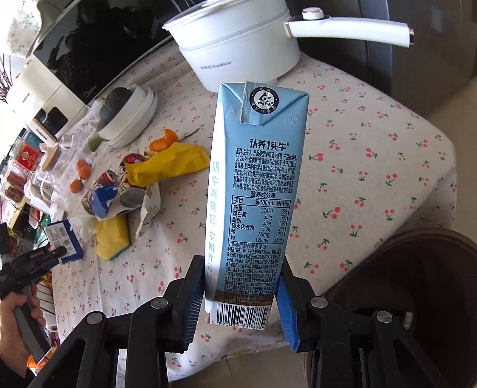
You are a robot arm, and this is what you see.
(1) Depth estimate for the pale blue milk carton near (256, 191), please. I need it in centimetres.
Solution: about 8.6 cm
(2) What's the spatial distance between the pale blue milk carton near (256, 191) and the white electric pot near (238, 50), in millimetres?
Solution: about 291 mm
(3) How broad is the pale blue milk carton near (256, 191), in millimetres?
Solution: about 37 mm
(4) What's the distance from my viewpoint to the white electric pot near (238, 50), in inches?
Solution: about 10.6 in
